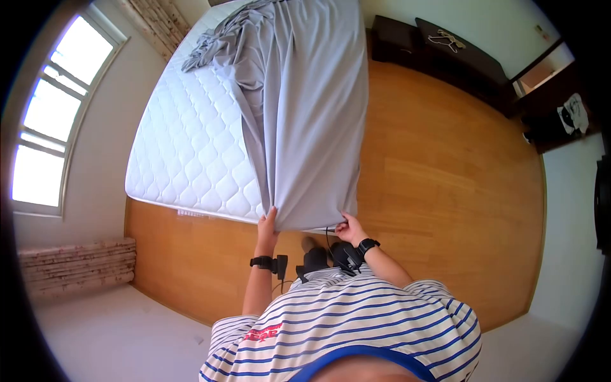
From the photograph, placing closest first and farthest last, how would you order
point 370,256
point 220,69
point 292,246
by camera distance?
1. point 370,256
2. point 220,69
3. point 292,246

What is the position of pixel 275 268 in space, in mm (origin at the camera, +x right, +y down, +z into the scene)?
(-99, 173, 511)

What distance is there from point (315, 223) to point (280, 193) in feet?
0.478

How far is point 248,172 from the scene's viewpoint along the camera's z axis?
855 millimetres

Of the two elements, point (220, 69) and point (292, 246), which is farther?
point (292, 246)

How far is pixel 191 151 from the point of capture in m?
0.872

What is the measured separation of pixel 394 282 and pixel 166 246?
191.6 centimetres

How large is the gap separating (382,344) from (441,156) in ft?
5.228

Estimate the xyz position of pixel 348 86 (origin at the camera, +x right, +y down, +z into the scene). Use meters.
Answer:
(0.177, -0.574, 0.812)

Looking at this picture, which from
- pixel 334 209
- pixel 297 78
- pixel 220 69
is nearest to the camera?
pixel 334 209

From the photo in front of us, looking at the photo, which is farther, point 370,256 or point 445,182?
point 445,182

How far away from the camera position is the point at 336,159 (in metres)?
0.712

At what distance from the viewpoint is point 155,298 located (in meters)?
1.685

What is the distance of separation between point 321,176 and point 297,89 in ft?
1.411

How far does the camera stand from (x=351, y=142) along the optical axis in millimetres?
766

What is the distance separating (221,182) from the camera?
33.73 inches

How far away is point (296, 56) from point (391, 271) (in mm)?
1104

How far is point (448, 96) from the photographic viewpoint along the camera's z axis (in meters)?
1.264

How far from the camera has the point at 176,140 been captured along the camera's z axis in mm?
878

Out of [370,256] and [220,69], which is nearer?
[370,256]

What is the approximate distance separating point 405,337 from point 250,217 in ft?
2.591

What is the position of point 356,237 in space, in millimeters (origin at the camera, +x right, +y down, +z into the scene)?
(135, 98, 583)

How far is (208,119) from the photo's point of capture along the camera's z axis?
0.882 meters
